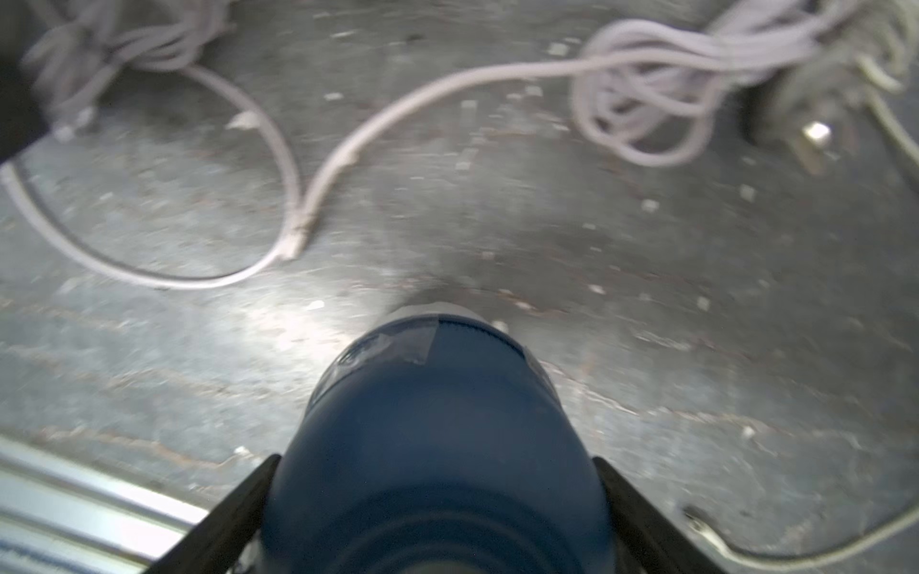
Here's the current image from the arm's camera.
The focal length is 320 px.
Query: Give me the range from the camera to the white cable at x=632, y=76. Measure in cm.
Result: About 13.4 cm
